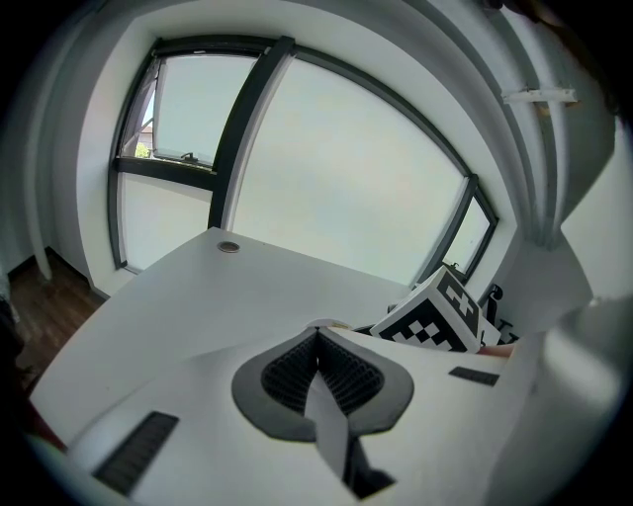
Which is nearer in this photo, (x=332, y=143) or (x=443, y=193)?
(x=332, y=143)

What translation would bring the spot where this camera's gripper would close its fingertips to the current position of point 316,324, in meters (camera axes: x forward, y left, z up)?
(0.147, 0.009, -0.078)

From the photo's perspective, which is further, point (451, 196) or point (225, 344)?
point (451, 196)

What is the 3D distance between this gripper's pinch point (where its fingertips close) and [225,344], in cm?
16.1

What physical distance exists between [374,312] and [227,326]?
1.131 ft

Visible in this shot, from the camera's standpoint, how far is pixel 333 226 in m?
0.875

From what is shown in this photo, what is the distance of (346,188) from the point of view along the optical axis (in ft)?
2.596

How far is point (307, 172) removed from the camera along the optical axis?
0.727m

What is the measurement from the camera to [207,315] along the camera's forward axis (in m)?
0.191

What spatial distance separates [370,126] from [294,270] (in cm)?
87.5

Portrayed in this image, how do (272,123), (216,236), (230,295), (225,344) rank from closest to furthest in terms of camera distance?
(225,344) → (230,295) → (216,236) → (272,123)

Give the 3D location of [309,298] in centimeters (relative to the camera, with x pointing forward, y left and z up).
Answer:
(33.2, 1.7, -10.5)

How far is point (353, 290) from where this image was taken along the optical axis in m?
0.450

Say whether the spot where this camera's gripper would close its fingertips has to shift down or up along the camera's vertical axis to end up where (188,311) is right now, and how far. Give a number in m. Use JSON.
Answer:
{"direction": "down", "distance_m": 0.037}

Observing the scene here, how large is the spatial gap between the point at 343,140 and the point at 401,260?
91.9 centimetres

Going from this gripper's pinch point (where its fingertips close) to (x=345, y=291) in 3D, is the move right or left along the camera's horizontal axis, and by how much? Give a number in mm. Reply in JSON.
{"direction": "right", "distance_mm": 78}

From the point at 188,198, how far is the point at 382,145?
3.675ft

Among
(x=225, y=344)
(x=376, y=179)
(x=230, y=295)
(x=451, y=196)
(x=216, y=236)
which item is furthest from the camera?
(x=451, y=196)

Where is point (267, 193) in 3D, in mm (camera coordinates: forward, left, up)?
(738, 258, 317)

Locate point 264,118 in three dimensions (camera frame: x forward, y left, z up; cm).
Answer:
(57.3, 25.9, 67.6)

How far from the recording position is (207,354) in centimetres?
14.2

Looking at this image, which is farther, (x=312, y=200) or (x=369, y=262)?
(x=369, y=262)

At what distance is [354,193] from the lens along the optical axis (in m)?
0.810

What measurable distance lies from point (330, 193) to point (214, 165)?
2.034 feet

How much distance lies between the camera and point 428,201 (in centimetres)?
90.1

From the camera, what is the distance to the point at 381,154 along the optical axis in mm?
735

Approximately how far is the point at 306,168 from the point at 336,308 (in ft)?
2.283
